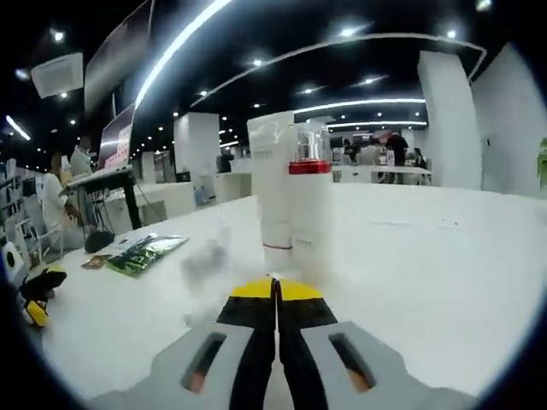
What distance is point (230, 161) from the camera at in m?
Roughly 3.4 meters
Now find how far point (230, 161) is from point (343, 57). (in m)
Roughly 2.9 meters
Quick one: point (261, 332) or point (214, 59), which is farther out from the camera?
Point (214, 59)
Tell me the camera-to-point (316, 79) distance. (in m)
Roughly 3.1 meters
